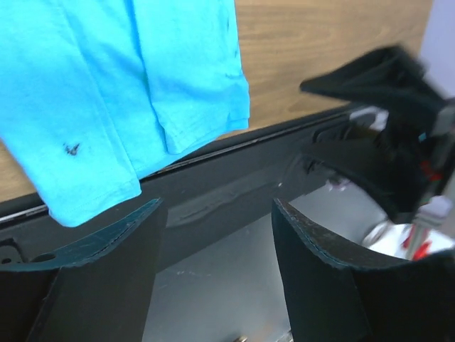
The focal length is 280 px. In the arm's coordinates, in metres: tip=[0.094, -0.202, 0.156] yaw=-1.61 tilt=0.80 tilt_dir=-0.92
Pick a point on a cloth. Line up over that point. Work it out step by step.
Cloth: at (109, 97)
Spot straight below the gripper: (122, 141)
Offset right in the picture: about -0.005 m
Offset up in the picture: about 0.040 m
Picture right, in the arm's axes = (cos(yaw), sin(yaw)) = (cos(-1.61), sin(-1.61)) = (-0.039, -0.999)
Picture up, in the arm's axes = (-sin(yaw), cos(yaw)) = (0.999, -0.039)
Move = offset right * picture right + offset up * picture up = -0.005 * (-0.039, -0.999) + 0.040 * (0.999, -0.039) = (0.040, 0.003) m
Goal = tip + move = (0.094, -0.202) + (0.040, 0.003) = (0.134, -0.199) m
Distance to move = sqrt(0.040^2 + 0.003^2) = 0.040 m
Already lined up (within 0.02 m)? 0.040 >= 0.02, so no
